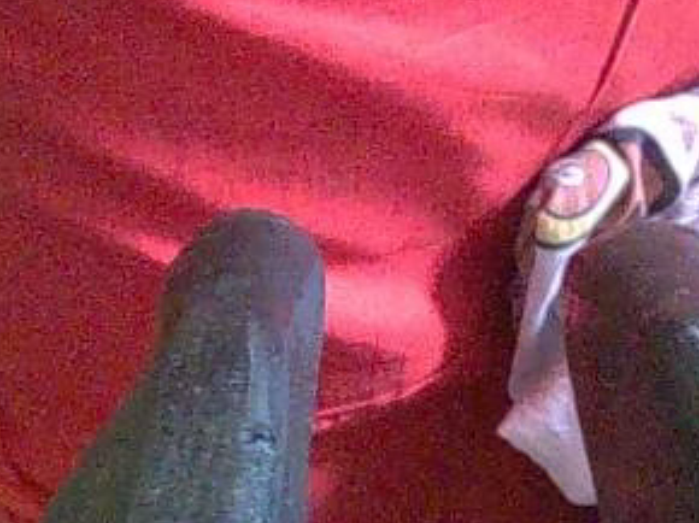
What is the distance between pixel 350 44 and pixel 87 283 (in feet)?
0.40

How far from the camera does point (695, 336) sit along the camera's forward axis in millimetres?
75

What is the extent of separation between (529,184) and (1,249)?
0.25 meters

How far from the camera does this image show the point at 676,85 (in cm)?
49.9

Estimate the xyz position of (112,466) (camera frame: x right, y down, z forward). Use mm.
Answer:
(-16, 14, 66)

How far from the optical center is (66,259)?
321mm

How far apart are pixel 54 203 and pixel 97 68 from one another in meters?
0.05

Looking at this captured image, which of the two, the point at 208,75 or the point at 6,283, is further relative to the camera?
the point at 6,283

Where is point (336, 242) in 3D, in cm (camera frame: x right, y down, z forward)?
(-0.6, -0.8, 38.2)

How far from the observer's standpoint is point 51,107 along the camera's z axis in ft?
0.89

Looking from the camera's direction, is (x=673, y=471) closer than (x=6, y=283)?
Yes

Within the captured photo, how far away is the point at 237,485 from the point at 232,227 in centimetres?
4.0

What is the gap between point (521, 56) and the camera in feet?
1.17

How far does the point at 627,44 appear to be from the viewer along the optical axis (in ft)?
1.33

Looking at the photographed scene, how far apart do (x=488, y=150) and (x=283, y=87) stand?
127mm

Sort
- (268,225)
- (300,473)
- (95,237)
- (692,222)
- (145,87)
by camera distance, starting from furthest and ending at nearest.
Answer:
(692,222), (95,237), (145,87), (268,225), (300,473)

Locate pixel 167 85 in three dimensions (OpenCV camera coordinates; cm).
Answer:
(-5.2, -5.0, 27.7)

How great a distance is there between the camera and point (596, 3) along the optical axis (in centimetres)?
36.2

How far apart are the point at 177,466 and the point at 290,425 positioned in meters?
0.01

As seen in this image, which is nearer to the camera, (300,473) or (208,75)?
(300,473)

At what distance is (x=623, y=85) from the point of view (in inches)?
17.46

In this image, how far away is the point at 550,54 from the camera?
14.52 inches

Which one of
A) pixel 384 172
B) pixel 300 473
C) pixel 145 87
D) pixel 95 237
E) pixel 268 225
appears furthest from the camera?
pixel 384 172
